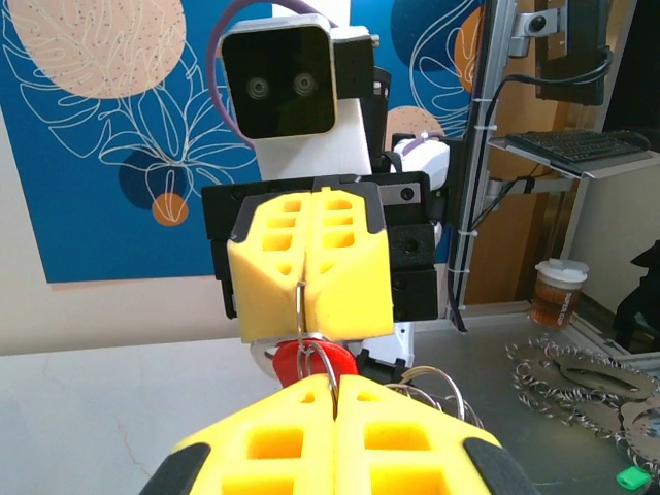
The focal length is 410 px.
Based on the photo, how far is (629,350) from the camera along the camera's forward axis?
5.531 ft

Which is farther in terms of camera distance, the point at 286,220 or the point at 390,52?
the point at 390,52

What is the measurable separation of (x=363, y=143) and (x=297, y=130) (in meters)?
0.033

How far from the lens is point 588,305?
2.505m

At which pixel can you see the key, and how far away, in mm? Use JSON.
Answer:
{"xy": [315, 363], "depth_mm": 104}

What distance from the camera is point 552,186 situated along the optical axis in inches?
32.10

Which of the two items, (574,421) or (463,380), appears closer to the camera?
(574,421)

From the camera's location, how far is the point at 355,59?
161 millimetres

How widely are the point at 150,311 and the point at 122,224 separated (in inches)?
7.11

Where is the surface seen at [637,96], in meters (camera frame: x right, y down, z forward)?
(1.617, -0.792, 2.113)

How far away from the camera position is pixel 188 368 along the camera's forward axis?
2.345 ft

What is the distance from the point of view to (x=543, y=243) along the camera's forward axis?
1.096 m

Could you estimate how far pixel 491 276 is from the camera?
1135mm

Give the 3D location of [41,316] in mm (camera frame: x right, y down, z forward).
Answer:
(-541, 130, 751)

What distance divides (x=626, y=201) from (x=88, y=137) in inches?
104.70

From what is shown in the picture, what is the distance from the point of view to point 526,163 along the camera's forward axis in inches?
31.45

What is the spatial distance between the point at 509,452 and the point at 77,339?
78.0 cm

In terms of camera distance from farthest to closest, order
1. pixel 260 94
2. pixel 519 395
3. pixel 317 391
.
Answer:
pixel 519 395 > pixel 260 94 > pixel 317 391
